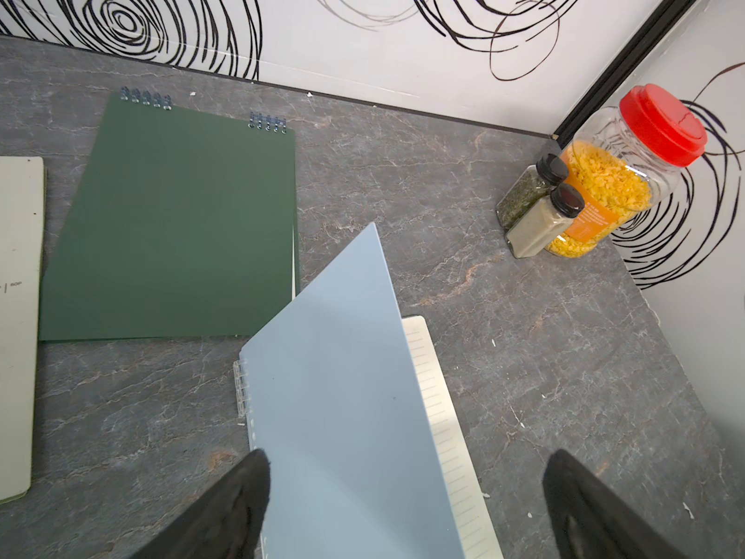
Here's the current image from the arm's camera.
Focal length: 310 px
Before grasping, the arm should get the dark green notebook into the image centre. Should the camera yaw right or left?
[A] right
[B] left
[B]
If the corn-flake jar were nudged slightly to the left from the camera's view, would the corn-flake jar and the dark green notebook end up further apart or closer together?
[A] closer together
[B] further apart
[A]
With sorted(objs, key=lambda o: -o.x), would the corn-flake jar appear after or before a detection at the image's centre column?
[A] before
[B] after
[A]
Which is nearer to bumping into the top border of the picture: the corn-flake jar or the dark green notebook?
[A] the dark green notebook
[B] the corn-flake jar
[B]
